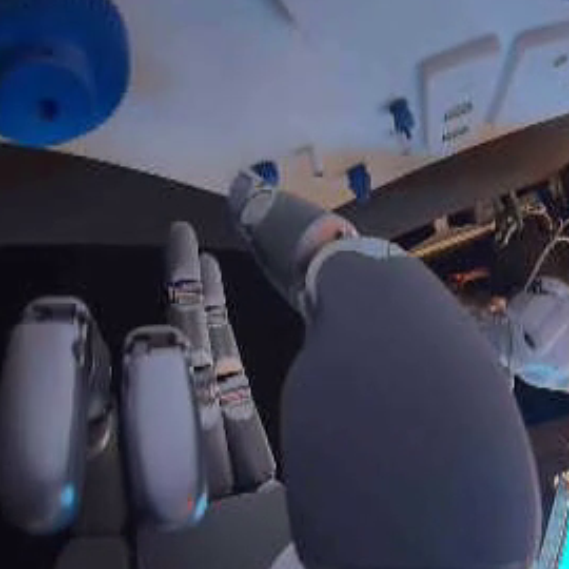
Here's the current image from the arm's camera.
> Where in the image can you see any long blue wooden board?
No long blue wooden board in view.
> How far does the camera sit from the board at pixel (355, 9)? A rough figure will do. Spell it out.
One hundred one millimetres.
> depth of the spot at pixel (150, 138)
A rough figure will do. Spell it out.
One hundred thirty-seven millimetres.
